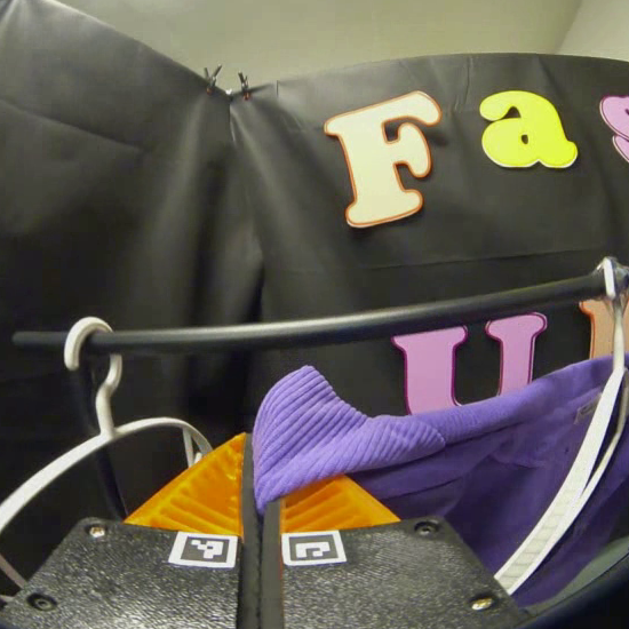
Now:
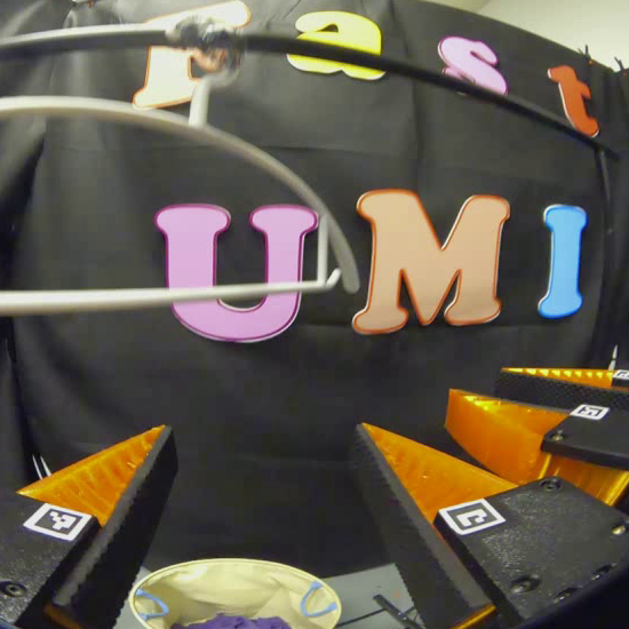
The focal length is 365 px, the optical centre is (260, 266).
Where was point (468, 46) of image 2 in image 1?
[620, 104]
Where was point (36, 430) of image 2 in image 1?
hidden
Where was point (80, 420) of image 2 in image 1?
hidden
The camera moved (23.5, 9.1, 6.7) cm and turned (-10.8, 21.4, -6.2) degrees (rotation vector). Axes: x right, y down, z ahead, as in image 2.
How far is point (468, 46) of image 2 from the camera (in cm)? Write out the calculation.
In image 1: (620, 104)
Lens distortion: too large to triangulate
Depth by eye ≈ 61.3 cm
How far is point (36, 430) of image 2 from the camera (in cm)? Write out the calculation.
In image 1: hidden, so can't triangulate
Depth by eye ≈ 65.5 cm
